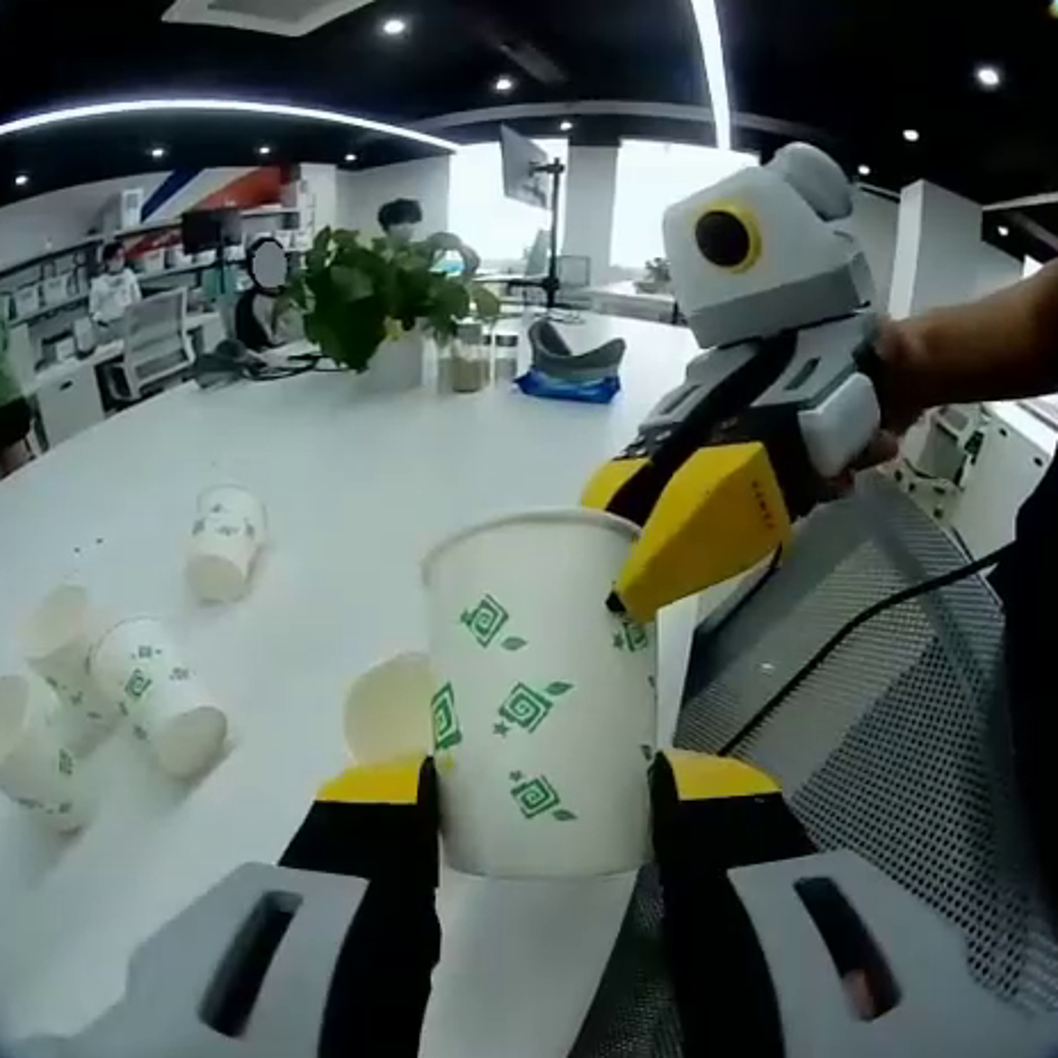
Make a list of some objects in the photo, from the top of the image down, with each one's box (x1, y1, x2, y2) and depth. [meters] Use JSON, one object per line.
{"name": "computer monitor", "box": [499, 125, 552, 210], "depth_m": 1.723}
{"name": "computer monitor", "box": [182, 207, 242, 255], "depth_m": 2.630}
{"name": "black round object", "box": [695, 210, 752, 269], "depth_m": 0.144}
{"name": "green potted plant", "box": [283, 228, 499, 385], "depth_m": 0.673}
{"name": "computer monitor", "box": [524, 228, 550, 278], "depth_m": 2.049}
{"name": "green potted plant", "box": [634, 258, 670, 294], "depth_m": 3.771}
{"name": "white office chair", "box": [105, 290, 194, 401], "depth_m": 2.028}
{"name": "glass jar", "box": [449, 322, 490, 392], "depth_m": 0.803}
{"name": "blue plastic packet", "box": [515, 367, 620, 404], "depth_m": 0.792}

